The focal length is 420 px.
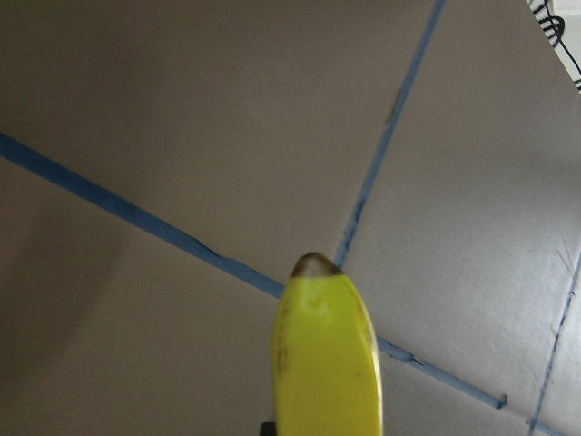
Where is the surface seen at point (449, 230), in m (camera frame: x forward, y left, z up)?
(0.433, -0.163, -0.010)

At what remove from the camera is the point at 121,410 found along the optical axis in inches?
9.86

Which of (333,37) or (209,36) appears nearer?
(209,36)

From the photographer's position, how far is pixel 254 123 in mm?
291

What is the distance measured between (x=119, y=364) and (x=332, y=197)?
0.191 m

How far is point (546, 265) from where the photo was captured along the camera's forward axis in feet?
1.867

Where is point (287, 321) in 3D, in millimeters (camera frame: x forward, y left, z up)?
(134, 1, -32)

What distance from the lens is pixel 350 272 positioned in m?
0.354

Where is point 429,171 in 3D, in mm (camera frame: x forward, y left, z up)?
(407, -134, 47)

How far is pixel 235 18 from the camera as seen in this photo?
27.7cm

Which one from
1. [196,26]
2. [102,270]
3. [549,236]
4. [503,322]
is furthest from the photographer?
[549,236]

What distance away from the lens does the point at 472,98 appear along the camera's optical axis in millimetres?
441

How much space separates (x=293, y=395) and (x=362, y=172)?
256 mm

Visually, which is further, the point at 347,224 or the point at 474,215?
the point at 474,215

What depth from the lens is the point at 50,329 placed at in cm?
22.6

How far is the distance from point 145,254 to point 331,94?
0.185m

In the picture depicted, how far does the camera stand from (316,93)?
32.0 centimetres

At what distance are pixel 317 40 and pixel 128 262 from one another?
0.686ft

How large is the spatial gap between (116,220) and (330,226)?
0.534 feet

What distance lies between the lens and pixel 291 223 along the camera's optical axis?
31.5cm

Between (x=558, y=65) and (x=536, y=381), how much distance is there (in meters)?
0.424

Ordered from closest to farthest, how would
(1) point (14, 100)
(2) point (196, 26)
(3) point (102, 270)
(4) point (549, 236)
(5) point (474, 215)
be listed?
(1) point (14, 100), (3) point (102, 270), (2) point (196, 26), (5) point (474, 215), (4) point (549, 236)
